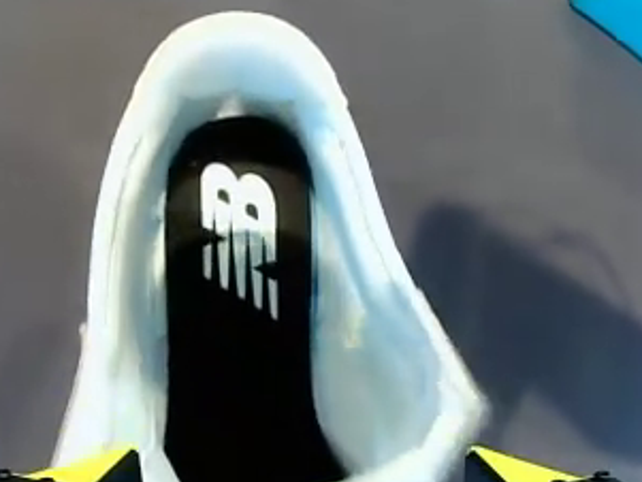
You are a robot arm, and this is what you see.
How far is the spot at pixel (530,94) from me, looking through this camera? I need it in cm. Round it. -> It's about 27 centimeters away.
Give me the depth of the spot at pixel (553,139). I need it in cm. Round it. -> 27 centimeters or so.
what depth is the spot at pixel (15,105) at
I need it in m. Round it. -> Roughly 0.19 meters from the viewpoint.
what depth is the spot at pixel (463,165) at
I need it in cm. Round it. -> Around 25 centimeters.
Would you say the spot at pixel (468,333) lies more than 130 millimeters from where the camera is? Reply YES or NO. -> YES.
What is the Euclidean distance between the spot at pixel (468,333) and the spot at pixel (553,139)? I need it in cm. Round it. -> Roughly 15 centimeters.
